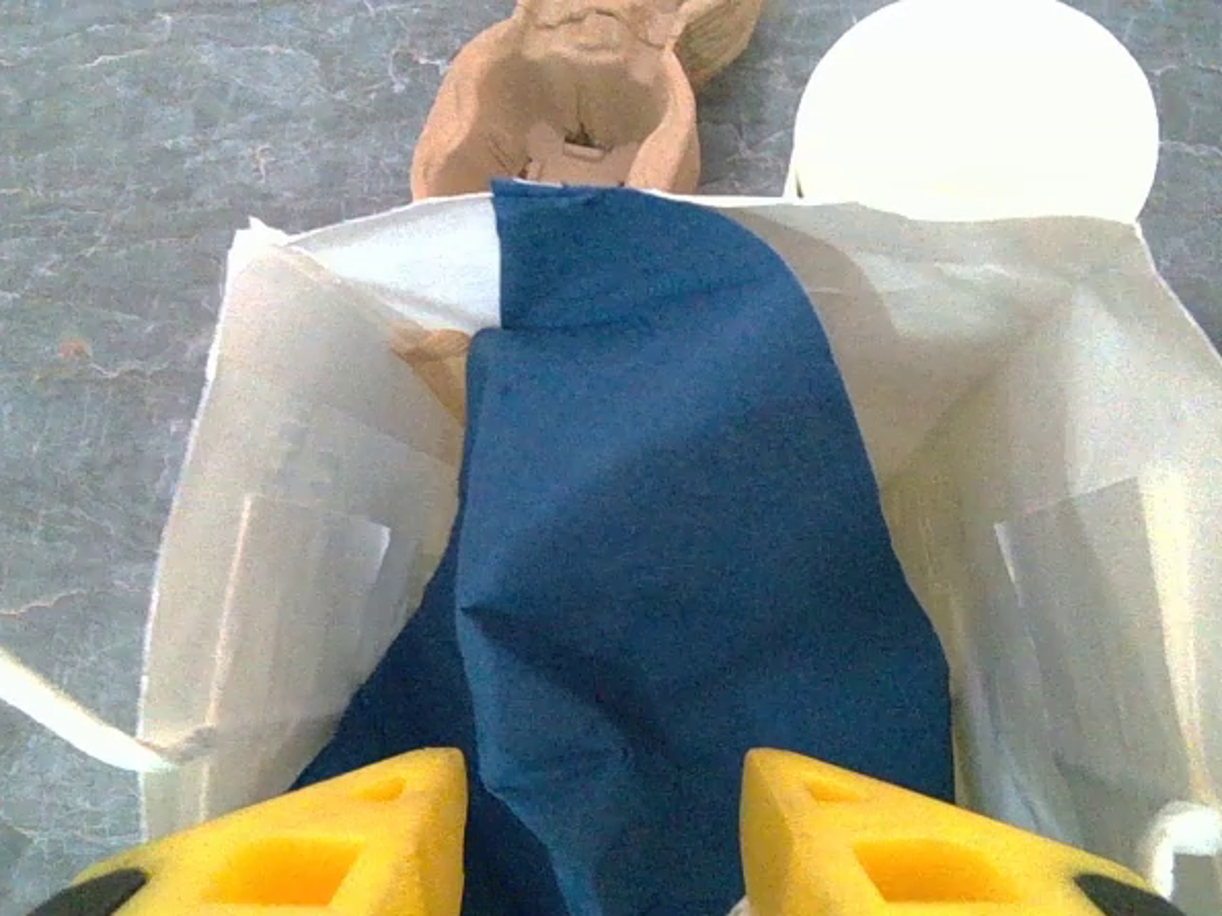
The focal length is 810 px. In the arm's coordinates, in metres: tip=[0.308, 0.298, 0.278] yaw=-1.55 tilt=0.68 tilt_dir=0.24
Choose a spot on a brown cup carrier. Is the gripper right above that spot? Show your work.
Brown cup carrier: pixel (569, 93)
Where the gripper would land: (713, 688)
Gap right in the image ≈ -0.049 m
Gap up in the image ≈ 0.246 m
Image right, in the arm's axes = (cos(yaw), sin(yaw)) = (cos(-1.55), sin(-1.55)) = (0.021, -1.000)
Image up, in the arm's axes = (-sin(yaw), cos(yaw)) = (1.000, 0.021)
Move = gap right × image right + gap up × image up = -0.049 × (0.021, -1.000) + 0.246 × (1.000, 0.021) = (0.245, 0.054) m
New position = tip + move = (0.308, 0.298) + (0.245, 0.054) = (0.553, 0.352) m
Distance to move = √(0.245² + 0.054²) = 0.251 m
Lined up (within 0.02 m)? 0.251 ≥ 0.02, so no
